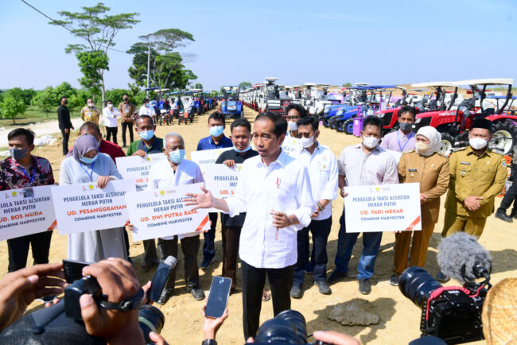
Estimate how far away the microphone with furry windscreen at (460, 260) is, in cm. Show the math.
Edges: (436, 257), (491, 257)
Real size ~ 28.4 cm
Size in pixels = 491 - 436 = 55 px
Focal length ~ 310 px
Depth = focal length * real size / size in pixels = 310 * 28.4 / 55 = 160.1 cm
